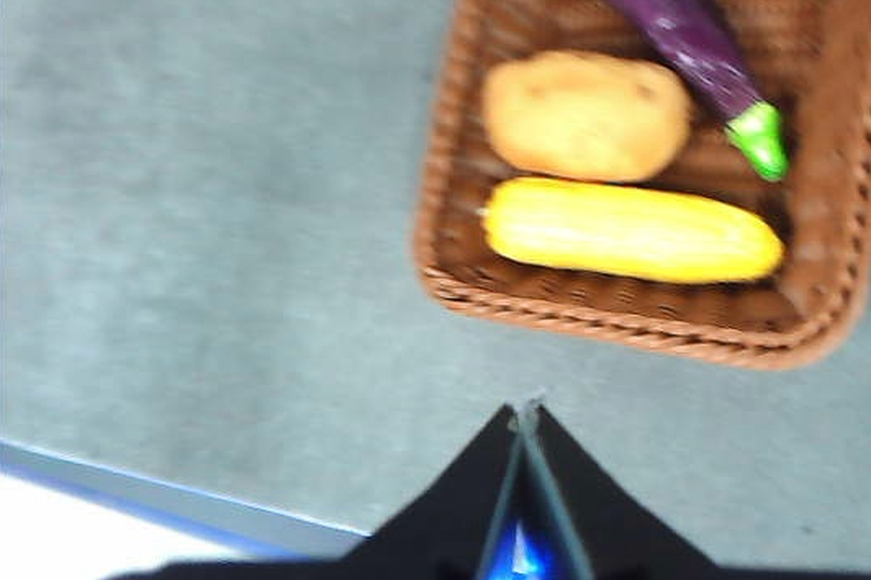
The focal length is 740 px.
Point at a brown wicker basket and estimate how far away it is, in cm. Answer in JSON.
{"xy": [847, 135], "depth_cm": 29.4}
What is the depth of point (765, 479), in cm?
34.2
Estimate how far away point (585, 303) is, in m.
0.324
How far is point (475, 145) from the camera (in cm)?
35.3
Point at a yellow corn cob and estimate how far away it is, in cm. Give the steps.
Location: (634, 230)
Edge pixels: (483, 214), (782, 251)
Size in the image = √((782 - 483)² + (251 - 214)²) = 301 px
Actual size ≈ 13.4 cm
Depth = focal length · actual size / size in the image = 740 · 13.4 / 301 = 32.9 cm
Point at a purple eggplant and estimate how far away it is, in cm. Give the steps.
Location: (662, 15)
Edge pixels: (660, 51), (711, 5)
Size in the image = √((711 - 660)² + (51 - 5)²) = 69 px
Actual size ≈ 3.0 cm
Depth = focal length · actual size / size in the image = 740 · 3.0 / 69 = 32.2 cm
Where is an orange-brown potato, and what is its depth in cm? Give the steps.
Location: (586, 113)
Edge pixels: (482, 102), (690, 130)
Size in the image = √((690 - 482)² + (130 - 102)²) = 210 px
Actual size ≈ 9.5 cm
Depth = focal length · actual size / size in the image = 740 · 9.5 / 210 = 33.5 cm
